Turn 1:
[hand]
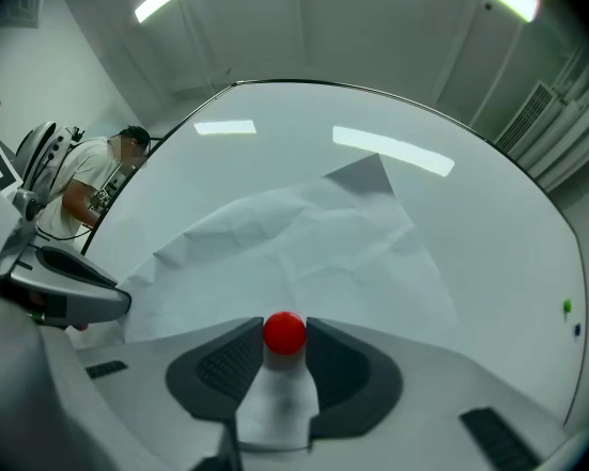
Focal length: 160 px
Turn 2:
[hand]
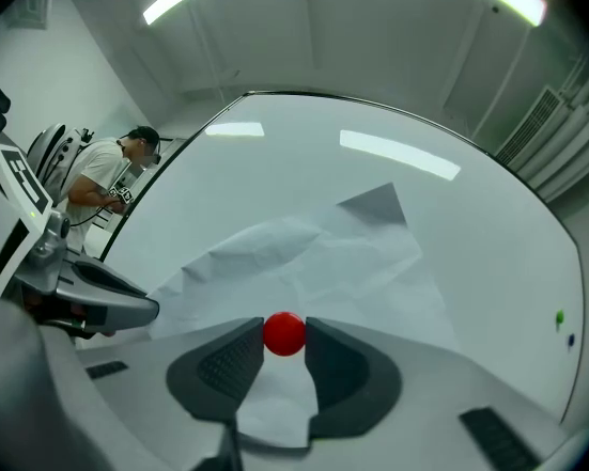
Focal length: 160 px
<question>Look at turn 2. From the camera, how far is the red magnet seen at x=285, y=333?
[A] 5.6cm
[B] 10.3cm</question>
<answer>[B] 10.3cm</answer>
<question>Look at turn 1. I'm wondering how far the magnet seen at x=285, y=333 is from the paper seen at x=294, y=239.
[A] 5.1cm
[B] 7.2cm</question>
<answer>[B] 7.2cm</answer>
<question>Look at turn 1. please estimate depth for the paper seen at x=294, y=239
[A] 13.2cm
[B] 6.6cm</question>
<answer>[A] 13.2cm</answer>
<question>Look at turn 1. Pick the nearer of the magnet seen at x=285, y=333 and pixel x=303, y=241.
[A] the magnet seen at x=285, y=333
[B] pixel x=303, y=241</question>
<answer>[A] the magnet seen at x=285, y=333</answer>
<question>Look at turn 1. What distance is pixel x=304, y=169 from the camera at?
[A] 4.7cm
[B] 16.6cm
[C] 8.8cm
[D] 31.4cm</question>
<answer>[B] 16.6cm</answer>
